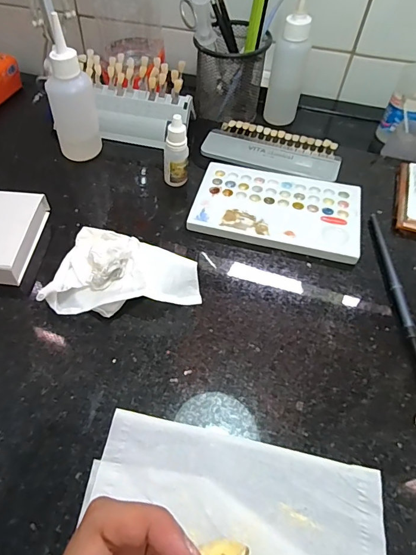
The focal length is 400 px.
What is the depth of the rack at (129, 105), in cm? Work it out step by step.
Opposite edges: (78, 56), (187, 128)
True span ~ 14.9 cm
Apparent span = sqrt((187 - 78)**2 + (128 - 56)**2) = 131 px
Depth = focal length * true span / apparent span = 400 * 14.9 / 131 = 45.5 cm
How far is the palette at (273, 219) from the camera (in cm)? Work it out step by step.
Opposite edges: (196, 192), (360, 227)
True span ~ 16.4 cm
Apparent span = sqrt((360 - 196)**2 + (227 - 192)**2) = 168 px
Depth = focal length * true span / apparent span = 400 * 16.4 / 168 = 39.0 cm
